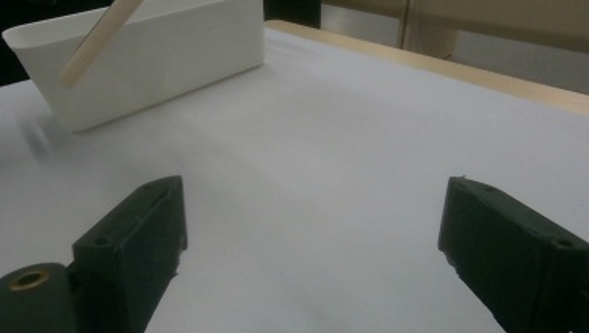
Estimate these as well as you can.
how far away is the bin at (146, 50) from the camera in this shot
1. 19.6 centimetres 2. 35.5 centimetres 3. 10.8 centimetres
2

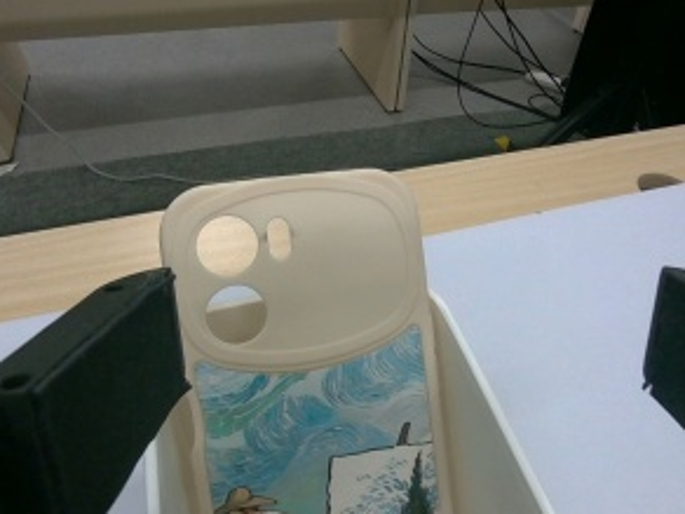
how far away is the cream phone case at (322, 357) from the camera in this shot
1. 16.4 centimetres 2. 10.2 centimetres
1

